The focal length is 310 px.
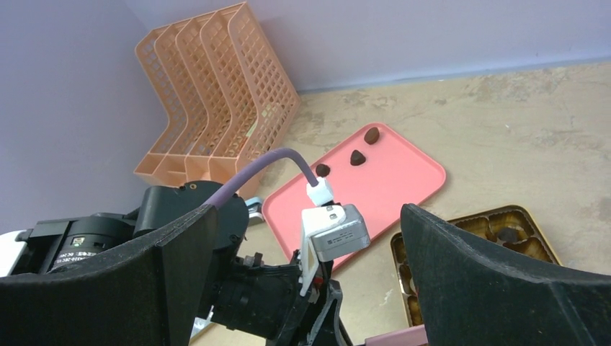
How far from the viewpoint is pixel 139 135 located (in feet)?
2.827

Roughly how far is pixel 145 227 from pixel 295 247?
398 mm

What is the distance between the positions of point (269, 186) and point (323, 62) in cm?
33.6

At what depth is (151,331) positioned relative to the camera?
0.293 ft

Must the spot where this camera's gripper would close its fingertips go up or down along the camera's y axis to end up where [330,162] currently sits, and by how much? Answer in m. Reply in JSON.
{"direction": "up", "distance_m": 0.048}

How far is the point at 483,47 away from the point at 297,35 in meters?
0.399

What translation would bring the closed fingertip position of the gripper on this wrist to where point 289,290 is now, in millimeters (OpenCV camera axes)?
(-17, 77, 107)

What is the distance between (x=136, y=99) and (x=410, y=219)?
91.3 cm

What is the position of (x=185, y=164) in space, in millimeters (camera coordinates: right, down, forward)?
(-288, -32, 714)

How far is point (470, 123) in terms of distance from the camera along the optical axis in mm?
569

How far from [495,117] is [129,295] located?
62.2 cm

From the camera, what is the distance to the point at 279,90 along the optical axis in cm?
74.3

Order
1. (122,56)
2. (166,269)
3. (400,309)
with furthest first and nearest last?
(122,56)
(400,309)
(166,269)

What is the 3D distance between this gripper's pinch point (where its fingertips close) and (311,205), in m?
0.452

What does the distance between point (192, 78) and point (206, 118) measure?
0.440 feet

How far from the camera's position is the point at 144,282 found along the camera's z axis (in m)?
0.085

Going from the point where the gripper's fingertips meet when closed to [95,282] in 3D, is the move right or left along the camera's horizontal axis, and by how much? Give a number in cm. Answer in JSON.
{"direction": "left", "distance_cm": 4.5}

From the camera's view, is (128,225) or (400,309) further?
(400,309)

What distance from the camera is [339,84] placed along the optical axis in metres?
0.802

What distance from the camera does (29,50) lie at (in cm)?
64.8

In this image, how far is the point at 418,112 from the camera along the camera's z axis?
2.075 ft

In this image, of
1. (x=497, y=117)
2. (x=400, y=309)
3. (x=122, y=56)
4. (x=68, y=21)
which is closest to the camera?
(x=400, y=309)

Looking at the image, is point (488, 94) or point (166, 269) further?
point (488, 94)

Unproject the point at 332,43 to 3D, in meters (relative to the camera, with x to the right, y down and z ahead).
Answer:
(0.048, -0.310, 0.716)

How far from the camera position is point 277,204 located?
2.101 ft

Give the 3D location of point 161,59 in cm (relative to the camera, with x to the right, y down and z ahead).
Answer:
(-38.6, -30.7, 80.0)
